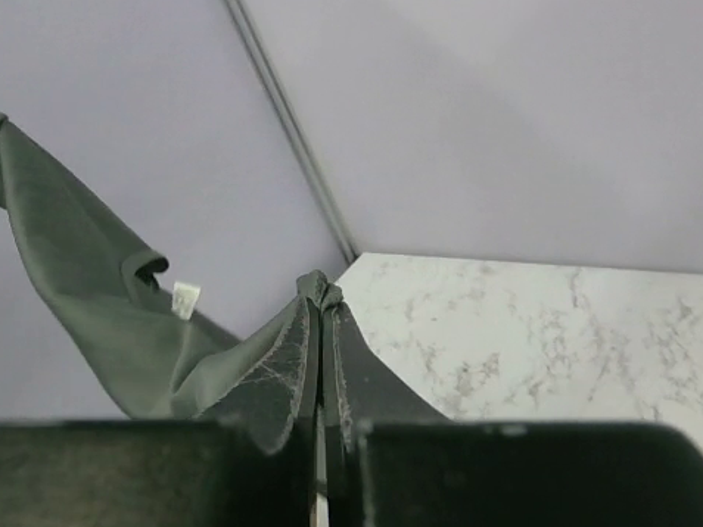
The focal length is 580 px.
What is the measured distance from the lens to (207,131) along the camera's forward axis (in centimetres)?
104.1

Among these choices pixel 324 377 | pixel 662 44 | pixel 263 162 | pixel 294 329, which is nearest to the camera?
pixel 324 377

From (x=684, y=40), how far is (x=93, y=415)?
99.6 cm

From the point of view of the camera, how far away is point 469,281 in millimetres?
1051

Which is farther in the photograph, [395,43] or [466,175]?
[466,175]

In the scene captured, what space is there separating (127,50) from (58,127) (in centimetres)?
17.6

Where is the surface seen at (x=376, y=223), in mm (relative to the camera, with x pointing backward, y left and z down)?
(-1219, -52, -87)

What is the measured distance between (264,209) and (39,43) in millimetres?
493

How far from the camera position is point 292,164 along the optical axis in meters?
1.192

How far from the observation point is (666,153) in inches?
30.30

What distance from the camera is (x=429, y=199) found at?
3.553ft

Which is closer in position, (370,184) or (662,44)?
(662,44)

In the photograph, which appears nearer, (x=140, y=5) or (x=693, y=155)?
(x=693, y=155)

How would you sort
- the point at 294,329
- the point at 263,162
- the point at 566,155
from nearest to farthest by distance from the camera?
the point at 294,329, the point at 566,155, the point at 263,162

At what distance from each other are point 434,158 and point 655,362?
473 mm

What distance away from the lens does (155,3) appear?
3.098 feet

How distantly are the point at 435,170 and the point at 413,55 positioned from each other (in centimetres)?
21.2

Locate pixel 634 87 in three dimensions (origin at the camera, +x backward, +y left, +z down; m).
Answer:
(-0.739, -0.364, -0.227)

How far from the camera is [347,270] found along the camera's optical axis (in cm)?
132.8

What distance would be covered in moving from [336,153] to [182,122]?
312 millimetres

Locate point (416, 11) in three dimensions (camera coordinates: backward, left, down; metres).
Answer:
(-0.850, -0.098, -0.381)

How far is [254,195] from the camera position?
1.131 m

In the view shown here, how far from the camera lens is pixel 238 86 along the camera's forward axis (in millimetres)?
1077
